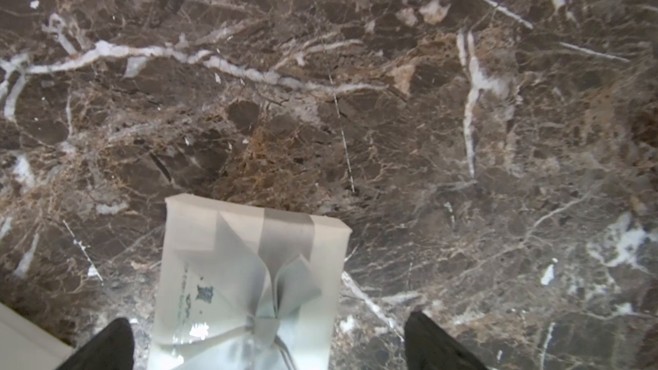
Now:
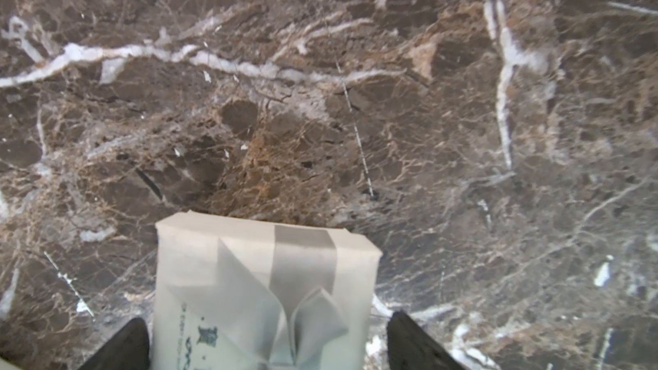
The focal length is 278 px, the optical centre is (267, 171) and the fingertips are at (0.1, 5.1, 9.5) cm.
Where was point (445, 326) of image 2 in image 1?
[411, 311]
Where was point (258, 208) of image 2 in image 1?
[253, 195]
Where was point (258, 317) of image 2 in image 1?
[247, 278]
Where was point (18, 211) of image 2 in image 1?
[43, 183]
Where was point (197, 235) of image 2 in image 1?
[199, 209]
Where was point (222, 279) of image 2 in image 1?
[219, 245]
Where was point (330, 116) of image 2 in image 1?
[321, 120]
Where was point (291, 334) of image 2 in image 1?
[274, 293]
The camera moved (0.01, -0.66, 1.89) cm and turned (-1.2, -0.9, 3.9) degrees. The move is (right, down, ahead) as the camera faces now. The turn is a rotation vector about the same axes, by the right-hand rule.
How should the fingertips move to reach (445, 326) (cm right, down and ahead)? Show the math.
In image 1: (411, 311)
Lens distortion: small
Corrected for the turn = (411, 311) rotated by (1.2, 0.9, -3.9) degrees = (424, 295)
Parallax in y = 295 - 326 = -31 px
Pixels from centre = 295 - 171 = 124 px
Depth = (focal length * move down - pixels from centre * move ahead) / parallax = (278 * (-0.66) - 124 * 1.89) / (-31) = (-183.48 - 234.36) / (-31) = -417.84 / (-31) = 13.5 cm
Right of the camera ~ 8.7 cm
Down from the camera ~ 7.0 cm
Offset = (right, down, depth) - fingertips = (8.7, 7.0, 13.5) - (0.1, 5.1, 9.5) = (8.6, 1.9, 4.0) cm
Would the fingertips close on that exact spot? no
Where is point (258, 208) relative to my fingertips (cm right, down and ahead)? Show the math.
In image 1: (253, 195)
Lens distortion: small
Corrected for the turn = (253, 195) rotated by (1.2, 0.9, -3.9) degrees = (259, 190)
Parallax in y = 190 - 208 = -18 px
Pixels from centre = 190 - 171 = 19 px
Depth = (focal length * move down - pixels from centre * move ahead) / parallax = (278 * (-0.66) - 19 * 1.89) / (-18) = (-183.48 - 35.91) / (-18) = -219.39 / (-18) = 12.2 cm
Right of the camera = (x - centre x) * depth / focal length = (258 - 267) * 12.2 / 278 = -0.4 cm
Down from the camera = (y - centre y) * depth / focal length = (208 - 171) * 12.2 / 278 = 1.6 cm
Offset = (right, down, depth) - fingertips = (-0.4, 1.6, 12.2) - (0.1, 5.1, 9.5) = (-0.5, -3.5, 2.7) cm
Would the fingertips close on that exact spot? no
